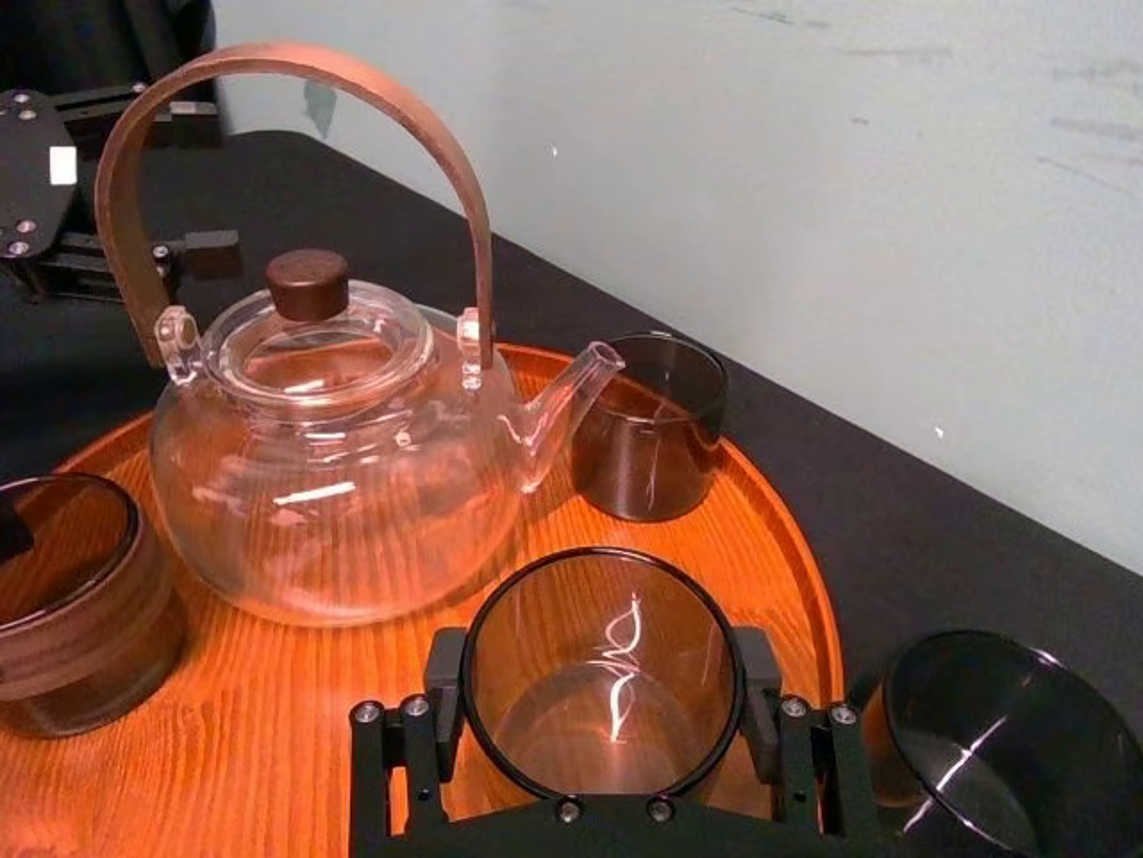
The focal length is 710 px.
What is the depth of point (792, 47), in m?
0.329
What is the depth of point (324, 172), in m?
0.671
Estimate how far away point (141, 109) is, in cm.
19.8
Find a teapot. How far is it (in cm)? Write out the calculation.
Position in the image: (347, 447)
Edge pixels: (133, 101), (481, 564)
Size in the image = √((481 - 133)² + (564 - 101)²) = 579 px
True size ≈ 18.4 cm
Distance = focal length × true size / size in the image = 710 × 18.4 / 579 = 22.6 cm
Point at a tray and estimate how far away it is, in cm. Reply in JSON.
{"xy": [227, 764], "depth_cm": 22.6}
